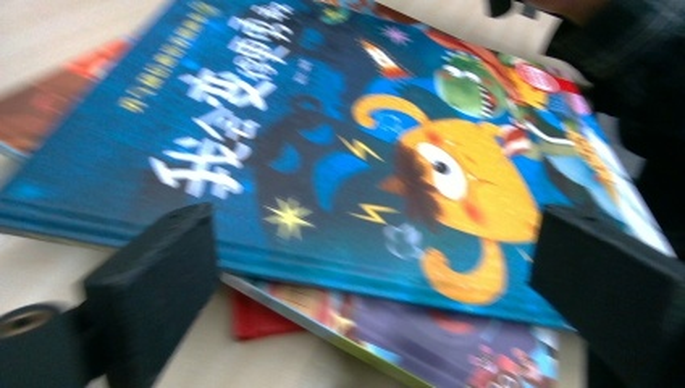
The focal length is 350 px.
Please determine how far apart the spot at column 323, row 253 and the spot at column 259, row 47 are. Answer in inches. 5.3 inches.
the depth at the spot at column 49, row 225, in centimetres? 11.6 centimetres.
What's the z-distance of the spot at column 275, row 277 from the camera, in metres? 0.126 metres.
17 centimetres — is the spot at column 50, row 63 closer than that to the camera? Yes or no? No.
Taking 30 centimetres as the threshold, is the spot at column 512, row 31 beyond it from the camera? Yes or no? Yes.
